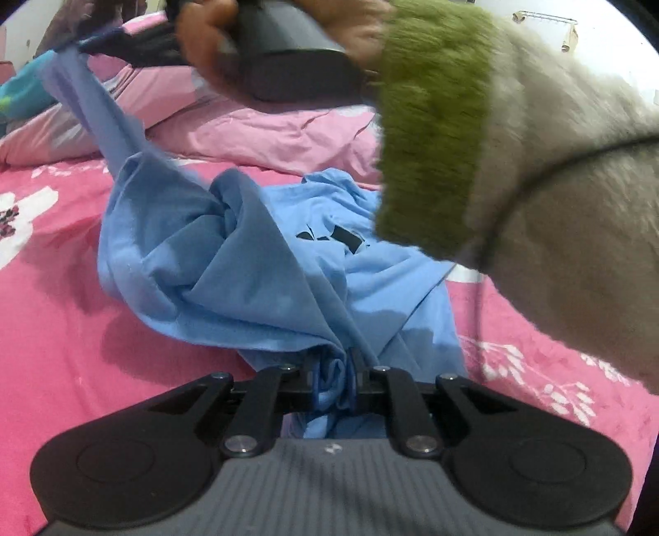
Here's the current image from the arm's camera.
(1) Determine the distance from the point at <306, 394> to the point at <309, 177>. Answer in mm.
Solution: 412 mm
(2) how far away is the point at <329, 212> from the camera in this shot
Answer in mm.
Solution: 388 mm
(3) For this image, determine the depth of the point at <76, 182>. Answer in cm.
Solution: 31 cm
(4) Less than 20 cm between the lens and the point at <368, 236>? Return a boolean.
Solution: false
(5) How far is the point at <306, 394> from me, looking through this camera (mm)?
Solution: 92 mm
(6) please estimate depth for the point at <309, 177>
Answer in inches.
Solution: 18 in
